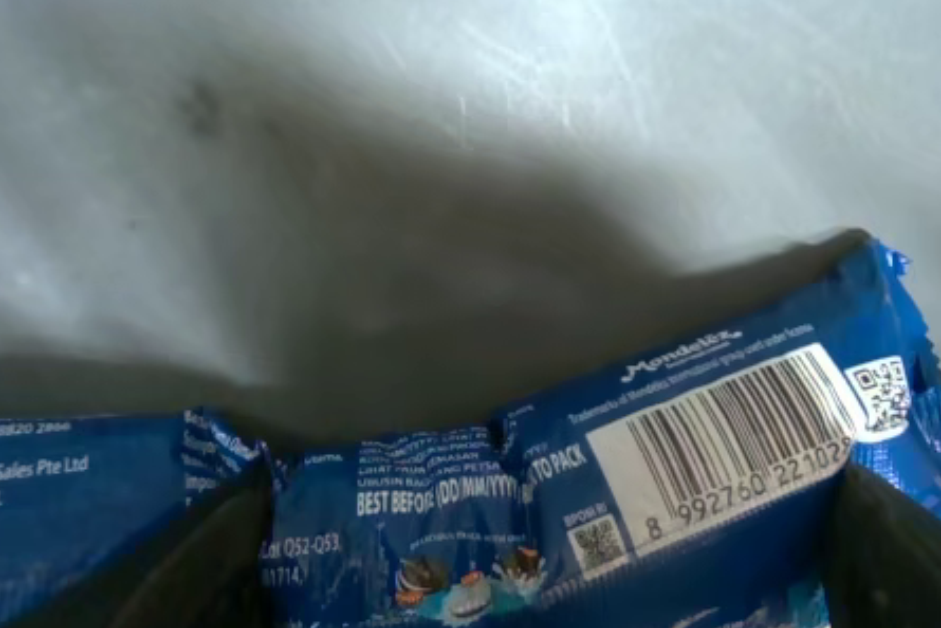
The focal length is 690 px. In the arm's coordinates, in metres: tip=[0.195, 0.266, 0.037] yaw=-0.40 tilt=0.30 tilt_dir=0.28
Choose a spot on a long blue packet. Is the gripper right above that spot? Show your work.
Long blue packet: at (614, 514)
Going straight down, the gripper lands at: (537, 503)
Error right in the image ~ 0.008 m
Error up in the image ~ 0.004 m
Image right, in the arm's axes = (cos(yaw), sin(yaw)) = (cos(-0.40), sin(-0.40)) = (0.921, -0.389)
Image up, in the arm's axes = (-sin(yaw), cos(yaw)) = (0.389, 0.921)
Move = error right * image right + error up * image up = 0.008 * (0.921, -0.389) + 0.004 * (0.389, 0.921) = (0.009, 0.001) m
New position = tip + move = (0.195, 0.266) + (0.009, 0.001) = (0.204, 0.267) m
Length of the move = sqrt(0.009**2 + 0.001**2) = 0.009 m
Lined up (within 0.02 m)? 0.009 < 0.02, so yes
